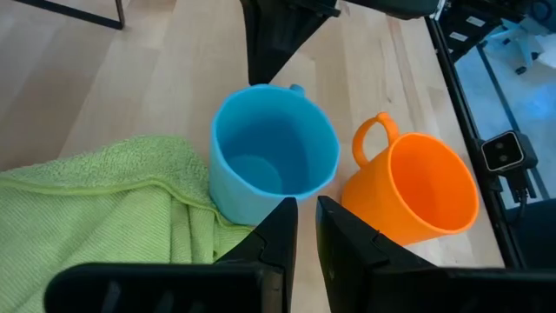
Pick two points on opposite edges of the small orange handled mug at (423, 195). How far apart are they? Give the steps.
Physical span ≈ 12.4 cm
Endpoints: (352, 148), (469, 226)
Span in the image = √((469 − 352)² + (226 − 148)²) = 141 px
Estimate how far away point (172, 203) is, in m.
0.216
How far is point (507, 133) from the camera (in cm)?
35.7
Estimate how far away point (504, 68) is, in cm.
228.8
